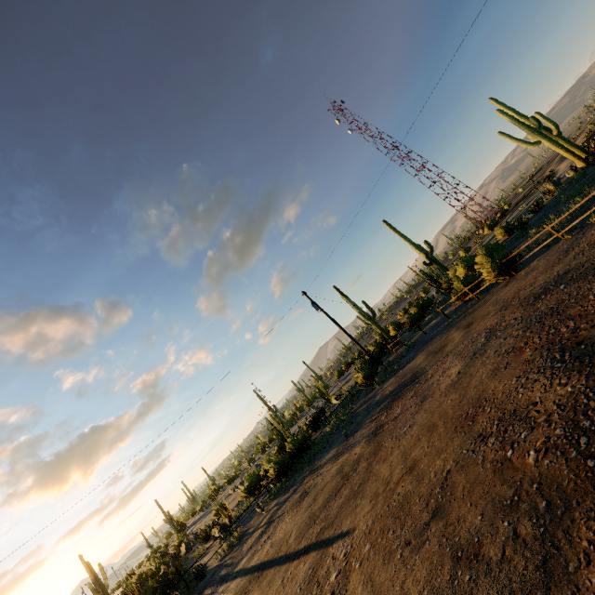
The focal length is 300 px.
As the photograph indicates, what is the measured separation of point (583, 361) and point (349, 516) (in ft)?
19.6

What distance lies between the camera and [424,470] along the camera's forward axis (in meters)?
5.97

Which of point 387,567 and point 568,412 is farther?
point 387,567

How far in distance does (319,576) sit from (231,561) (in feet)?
31.4

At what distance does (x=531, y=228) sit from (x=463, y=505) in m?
23.4

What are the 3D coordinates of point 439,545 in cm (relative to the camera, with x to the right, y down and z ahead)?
(193, 337, 405)

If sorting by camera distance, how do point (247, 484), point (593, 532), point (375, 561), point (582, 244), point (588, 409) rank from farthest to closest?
1. point (247, 484)
2. point (582, 244)
3. point (375, 561)
4. point (588, 409)
5. point (593, 532)

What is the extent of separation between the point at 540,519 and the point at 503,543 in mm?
490

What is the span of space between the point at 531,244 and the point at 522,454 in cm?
1722

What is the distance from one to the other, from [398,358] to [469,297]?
5.72 meters

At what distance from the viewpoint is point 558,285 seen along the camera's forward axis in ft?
26.9

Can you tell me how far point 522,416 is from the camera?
479cm

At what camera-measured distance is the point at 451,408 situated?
7.18 metres

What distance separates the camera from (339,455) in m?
12.9

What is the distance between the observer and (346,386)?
3659 centimetres

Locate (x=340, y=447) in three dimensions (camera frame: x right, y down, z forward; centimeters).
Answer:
(199, 692, 1370)

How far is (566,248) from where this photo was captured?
34.8 ft

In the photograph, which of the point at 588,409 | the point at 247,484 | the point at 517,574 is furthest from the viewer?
the point at 247,484

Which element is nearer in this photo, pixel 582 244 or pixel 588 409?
pixel 588 409

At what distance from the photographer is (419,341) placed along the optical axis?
65.6 feet

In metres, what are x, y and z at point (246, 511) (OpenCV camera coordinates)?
(-3.48, 14.71, 20.42)

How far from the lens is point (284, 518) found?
38.5 feet

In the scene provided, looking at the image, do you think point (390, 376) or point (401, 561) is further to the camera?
point (390, 376)
